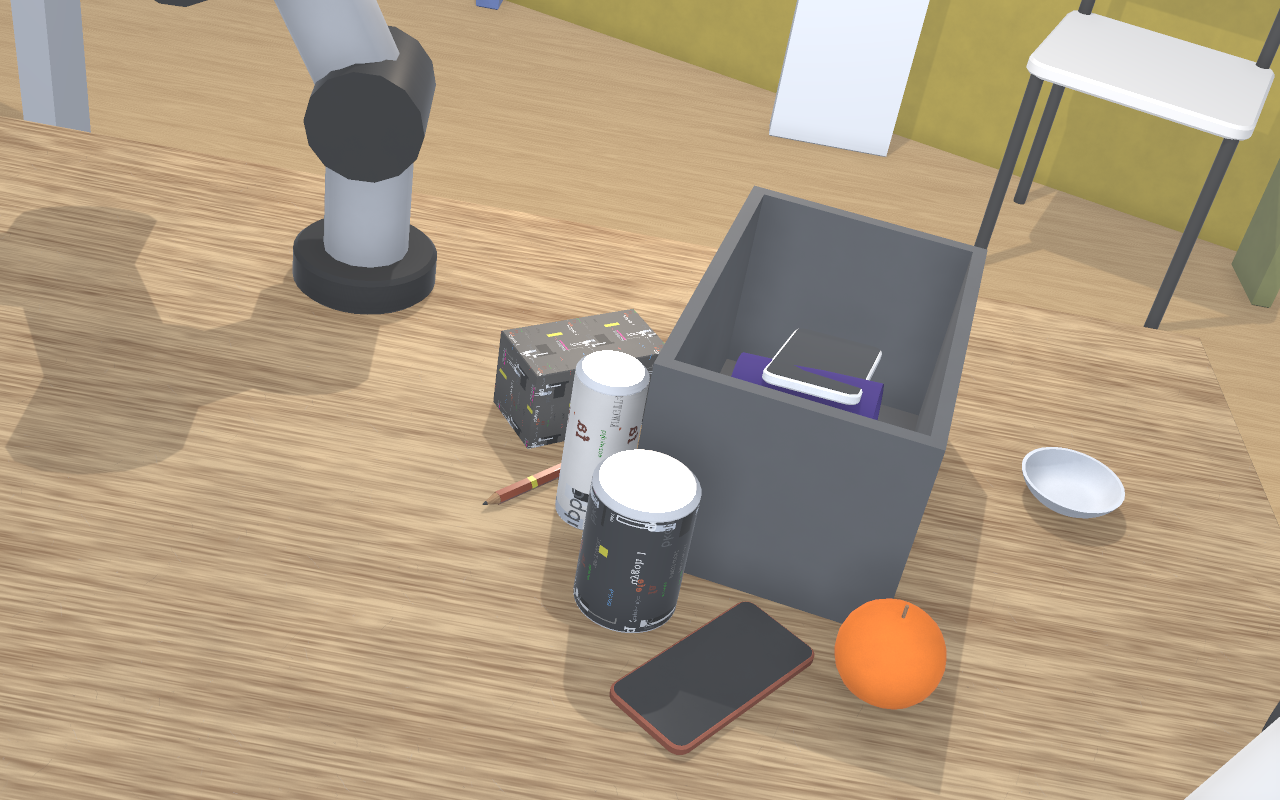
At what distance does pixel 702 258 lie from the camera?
1.418 m

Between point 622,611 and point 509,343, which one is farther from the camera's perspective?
point 509,343

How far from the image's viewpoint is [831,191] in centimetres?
318.3

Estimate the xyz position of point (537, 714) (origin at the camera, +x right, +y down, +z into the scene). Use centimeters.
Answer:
(-6.6, 20.2, 90.2)

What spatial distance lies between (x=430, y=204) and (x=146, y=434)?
1.479 ft

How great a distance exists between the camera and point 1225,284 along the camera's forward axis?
10.185 ft

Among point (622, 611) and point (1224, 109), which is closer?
point (622, 611)

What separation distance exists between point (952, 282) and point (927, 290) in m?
0.022

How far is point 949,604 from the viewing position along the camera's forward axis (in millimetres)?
1049

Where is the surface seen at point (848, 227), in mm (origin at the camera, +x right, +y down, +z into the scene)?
(173, -143, 1166)

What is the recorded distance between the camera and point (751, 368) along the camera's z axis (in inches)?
42.08

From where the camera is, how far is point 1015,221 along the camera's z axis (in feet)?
10.505

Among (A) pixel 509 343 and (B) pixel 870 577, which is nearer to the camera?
(B) pixel 870 577

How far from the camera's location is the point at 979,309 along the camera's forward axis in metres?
1.419

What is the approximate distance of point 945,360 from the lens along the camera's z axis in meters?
1.045

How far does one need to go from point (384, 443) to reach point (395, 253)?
0.728 feet

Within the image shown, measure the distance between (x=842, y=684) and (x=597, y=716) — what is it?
176 mm
